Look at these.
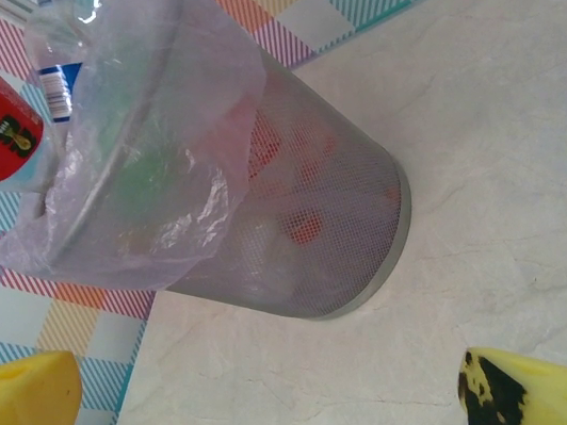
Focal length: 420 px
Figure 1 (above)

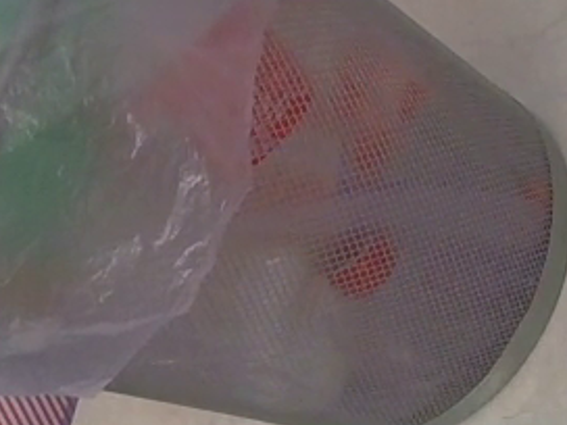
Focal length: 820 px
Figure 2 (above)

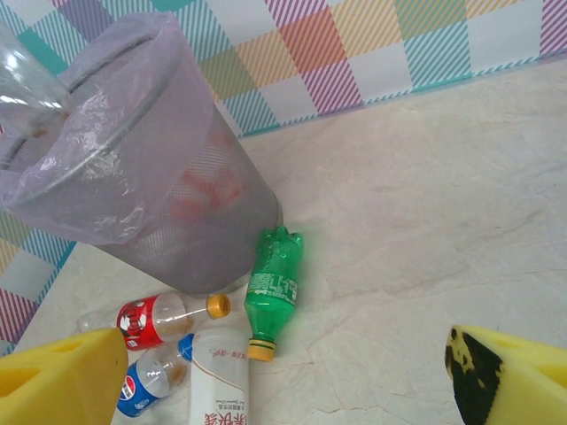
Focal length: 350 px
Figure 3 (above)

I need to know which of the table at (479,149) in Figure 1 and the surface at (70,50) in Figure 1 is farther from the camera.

The table at (479,149) in Figure 1

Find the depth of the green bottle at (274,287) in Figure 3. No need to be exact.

0.40 m

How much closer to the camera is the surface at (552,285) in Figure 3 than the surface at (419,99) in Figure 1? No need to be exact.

0.13 m

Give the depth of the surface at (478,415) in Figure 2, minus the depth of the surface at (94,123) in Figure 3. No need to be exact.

0.13 m

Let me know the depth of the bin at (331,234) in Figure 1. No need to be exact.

0.35 m

